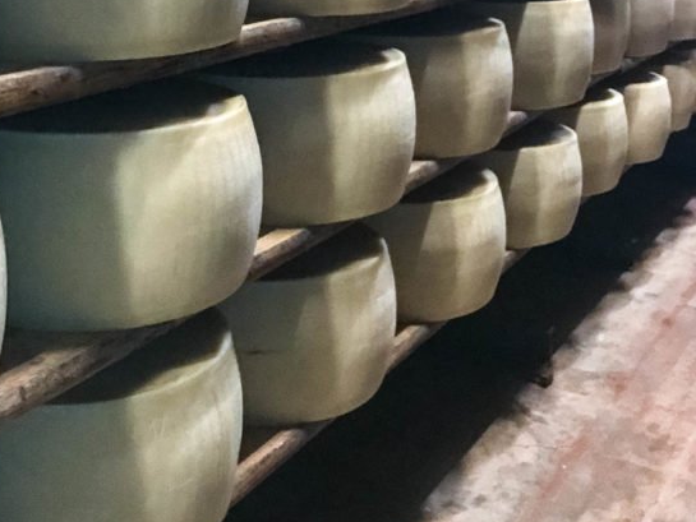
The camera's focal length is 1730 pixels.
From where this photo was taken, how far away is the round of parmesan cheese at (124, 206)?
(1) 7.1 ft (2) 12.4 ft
1
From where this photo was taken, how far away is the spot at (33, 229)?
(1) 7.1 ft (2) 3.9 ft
1
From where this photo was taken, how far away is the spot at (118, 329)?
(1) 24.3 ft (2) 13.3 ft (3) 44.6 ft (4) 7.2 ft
4
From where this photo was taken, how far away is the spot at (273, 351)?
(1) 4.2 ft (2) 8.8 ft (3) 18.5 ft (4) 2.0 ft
2
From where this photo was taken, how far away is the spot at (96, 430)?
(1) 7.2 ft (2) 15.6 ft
1
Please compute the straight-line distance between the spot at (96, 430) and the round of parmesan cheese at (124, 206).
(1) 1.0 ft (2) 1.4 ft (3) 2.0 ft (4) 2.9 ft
1
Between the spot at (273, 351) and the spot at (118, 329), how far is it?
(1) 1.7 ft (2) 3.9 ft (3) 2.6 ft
1
